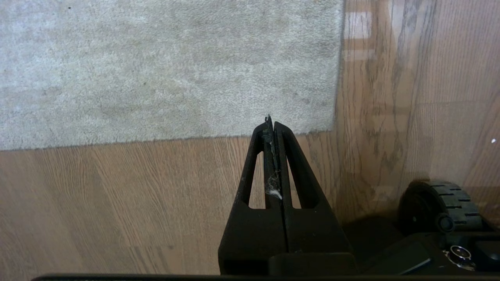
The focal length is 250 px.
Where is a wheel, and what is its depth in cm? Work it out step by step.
Pixel: (438, 209)
Opposite edges: (398, 208), (474, 204)
Span in the image = √((474 − 398)² + (208 − 204)²) = 76 px
True span ≈ 13.5 cm
Distance = focal length × true span / span in the image = 250 × 13.5 / 76 = 44.4 cm
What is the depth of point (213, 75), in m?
0.43
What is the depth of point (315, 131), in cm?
47.5
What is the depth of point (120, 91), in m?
0.45
